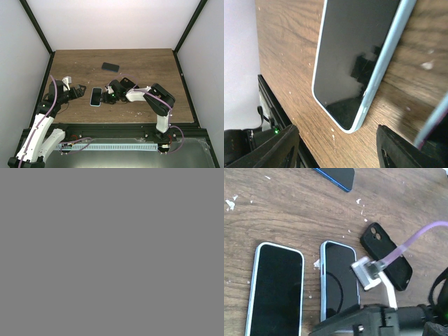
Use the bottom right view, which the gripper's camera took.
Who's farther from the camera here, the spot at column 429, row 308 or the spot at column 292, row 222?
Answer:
the spot at column 292, row 222
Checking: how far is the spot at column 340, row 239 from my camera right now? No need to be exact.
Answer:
around 43 centimeters
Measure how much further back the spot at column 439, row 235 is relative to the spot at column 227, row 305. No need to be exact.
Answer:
around 42 centimeters
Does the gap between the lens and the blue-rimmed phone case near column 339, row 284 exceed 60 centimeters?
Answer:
no
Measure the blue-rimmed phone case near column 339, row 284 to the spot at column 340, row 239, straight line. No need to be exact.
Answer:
around 9 centimeters
